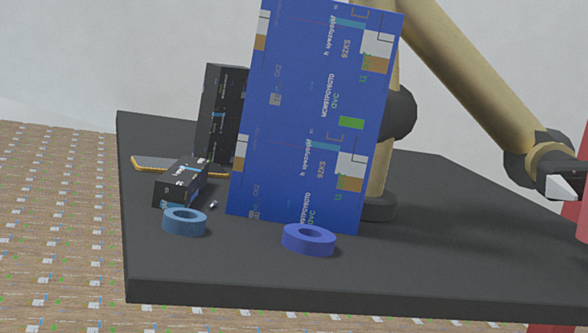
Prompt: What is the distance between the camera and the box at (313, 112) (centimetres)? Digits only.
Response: 88.2

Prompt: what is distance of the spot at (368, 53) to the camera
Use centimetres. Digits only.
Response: 86.7

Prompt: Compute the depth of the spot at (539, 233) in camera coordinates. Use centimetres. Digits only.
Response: 114.2

